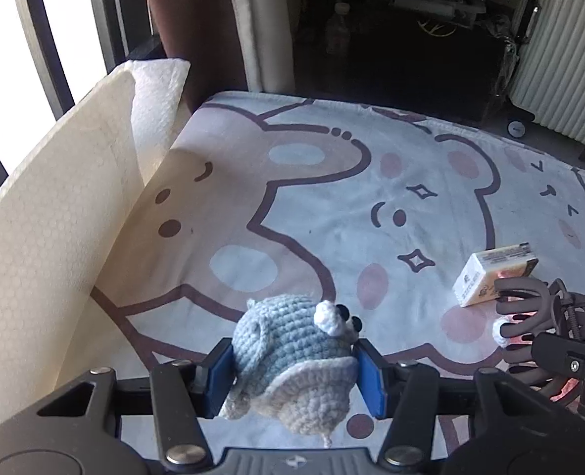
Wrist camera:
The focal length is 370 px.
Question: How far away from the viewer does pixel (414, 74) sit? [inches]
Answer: 28.5

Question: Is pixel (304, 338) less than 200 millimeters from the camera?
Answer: Yes.

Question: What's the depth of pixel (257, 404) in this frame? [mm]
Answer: 125

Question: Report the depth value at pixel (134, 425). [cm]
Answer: 25.2

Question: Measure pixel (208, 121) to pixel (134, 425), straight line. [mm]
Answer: 389

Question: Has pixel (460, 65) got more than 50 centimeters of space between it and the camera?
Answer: Yes.

